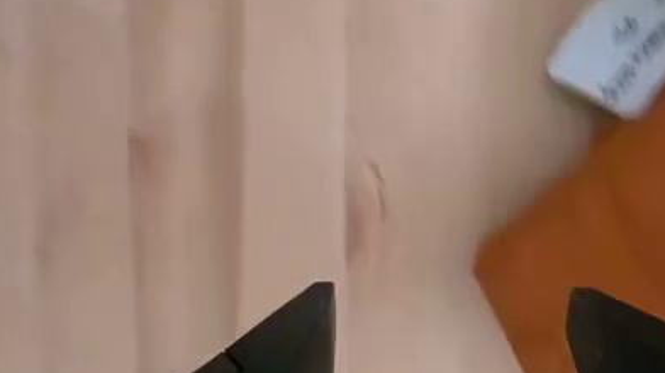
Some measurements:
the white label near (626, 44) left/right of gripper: right
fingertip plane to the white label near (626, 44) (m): 0.094
